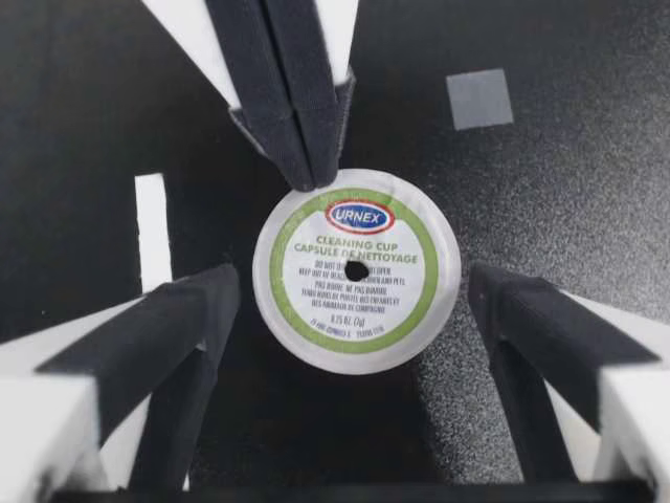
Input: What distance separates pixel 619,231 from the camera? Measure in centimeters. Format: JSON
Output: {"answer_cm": 20.7}
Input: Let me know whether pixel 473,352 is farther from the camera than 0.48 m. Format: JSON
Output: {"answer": false}
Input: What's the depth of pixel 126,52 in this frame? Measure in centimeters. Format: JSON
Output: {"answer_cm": 22.2}
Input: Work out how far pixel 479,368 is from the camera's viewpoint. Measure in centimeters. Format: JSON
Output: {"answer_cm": 19.9}
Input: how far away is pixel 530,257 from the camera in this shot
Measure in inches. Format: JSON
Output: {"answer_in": 8.1}
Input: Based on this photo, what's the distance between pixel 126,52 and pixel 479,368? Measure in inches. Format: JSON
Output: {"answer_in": 6.0}
